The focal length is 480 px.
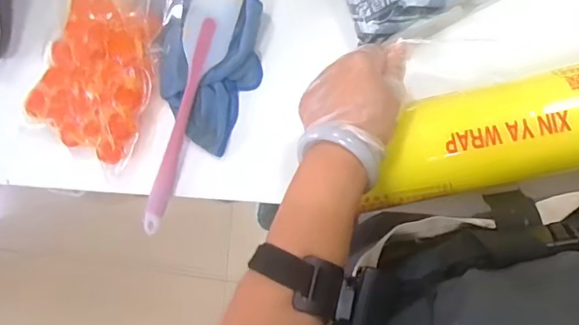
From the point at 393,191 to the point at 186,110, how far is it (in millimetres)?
233

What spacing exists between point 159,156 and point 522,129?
0.357m

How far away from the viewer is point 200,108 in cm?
50.1

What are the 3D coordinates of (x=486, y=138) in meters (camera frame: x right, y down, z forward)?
(0.155, -0.019, 0.374)

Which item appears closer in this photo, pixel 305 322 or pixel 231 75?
pixel 305 322

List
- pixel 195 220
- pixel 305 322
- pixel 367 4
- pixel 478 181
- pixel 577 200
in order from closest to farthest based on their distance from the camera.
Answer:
pixel 305 322 < pixel 577 200 < pixel 478 181 < pixel 367 4 < pixel 195 220

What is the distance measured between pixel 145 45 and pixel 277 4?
0.142m

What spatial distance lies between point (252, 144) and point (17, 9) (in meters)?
0.303

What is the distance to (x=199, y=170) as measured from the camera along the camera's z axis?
51.1cm

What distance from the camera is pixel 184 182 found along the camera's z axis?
20.39 inches

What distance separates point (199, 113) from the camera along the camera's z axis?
1.647 ft

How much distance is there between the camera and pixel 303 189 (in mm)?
341

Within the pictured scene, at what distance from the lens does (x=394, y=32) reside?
1.459ft

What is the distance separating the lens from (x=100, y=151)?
1.656 ft

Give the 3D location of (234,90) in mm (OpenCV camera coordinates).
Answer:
(-57, -75, 501)

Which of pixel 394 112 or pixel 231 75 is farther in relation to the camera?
pixel 231 75

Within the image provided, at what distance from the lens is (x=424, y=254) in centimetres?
38.9

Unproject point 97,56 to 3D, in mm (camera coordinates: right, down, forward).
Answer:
(-202, -112, 511)

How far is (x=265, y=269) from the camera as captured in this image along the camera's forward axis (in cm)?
32.9

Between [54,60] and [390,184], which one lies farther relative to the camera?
[54,60]

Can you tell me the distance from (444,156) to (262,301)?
0.186 metres

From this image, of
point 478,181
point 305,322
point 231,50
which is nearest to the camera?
point 305,322

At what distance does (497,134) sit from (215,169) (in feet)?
0.910
